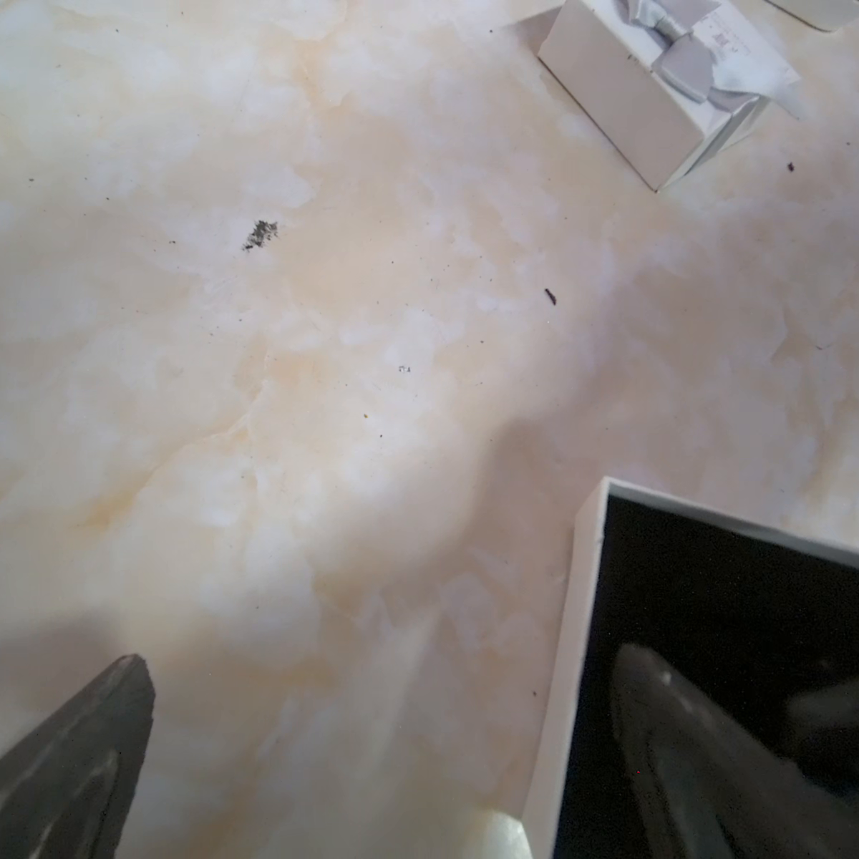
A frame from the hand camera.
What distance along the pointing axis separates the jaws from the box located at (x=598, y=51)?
Around 164 mm

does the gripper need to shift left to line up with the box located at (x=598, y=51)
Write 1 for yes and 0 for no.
0

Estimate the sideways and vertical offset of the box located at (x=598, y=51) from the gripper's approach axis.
86 mm to the right, 120 mm up

